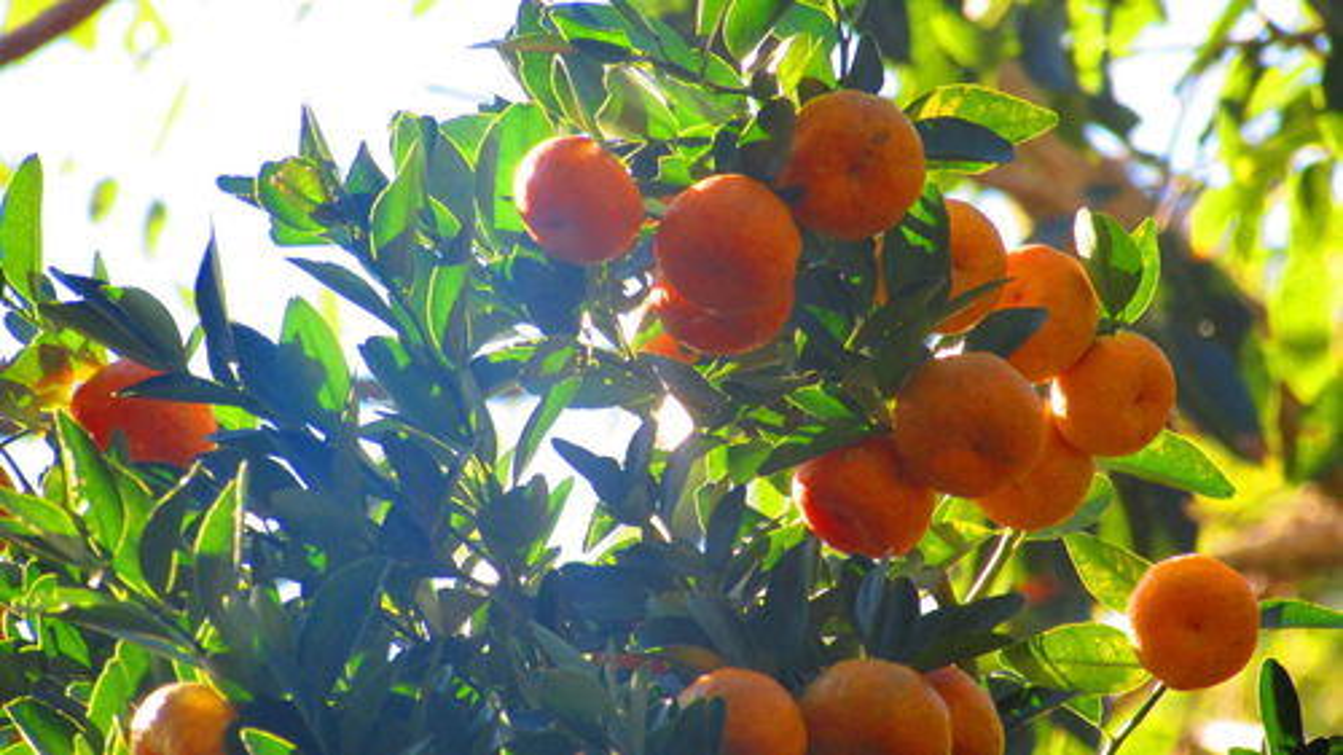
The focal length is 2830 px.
From the look of it, the green leaf seen at (221, 546) is 1070 mm from the camera.
The distance separating the sunlit leaf seen at (1078, 659) and the green leaf seen at (221, 546) is roughly 384 mm.
The direct distance between the orange fruit seen at (968, 425) and the spot at pixel (302, 175) works out to 312 mm.
Seen from the camera, the orange fruit seen at (968, 425) lies at a depth of 1123 mm.
Going straight from the spot at pixel (159, 538) to the spot at pixel (801, 310) covers 281 mm.
The picture puts the sunlit leaf seen at (1078, 659) at a depth of 1225 mm.
